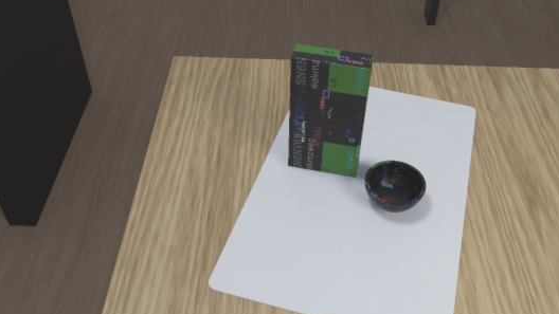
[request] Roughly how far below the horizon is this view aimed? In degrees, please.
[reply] 45
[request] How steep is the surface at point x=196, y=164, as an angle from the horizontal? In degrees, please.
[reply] 0
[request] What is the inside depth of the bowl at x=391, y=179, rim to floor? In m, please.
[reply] 0.03
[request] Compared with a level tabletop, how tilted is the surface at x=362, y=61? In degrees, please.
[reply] 1
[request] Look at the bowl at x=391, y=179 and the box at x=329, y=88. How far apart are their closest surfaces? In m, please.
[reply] 0.02
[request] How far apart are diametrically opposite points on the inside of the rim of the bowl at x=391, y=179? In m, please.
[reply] 0.07
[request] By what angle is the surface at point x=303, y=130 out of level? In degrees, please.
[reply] 90
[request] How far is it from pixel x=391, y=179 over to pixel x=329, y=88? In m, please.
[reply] 0.17
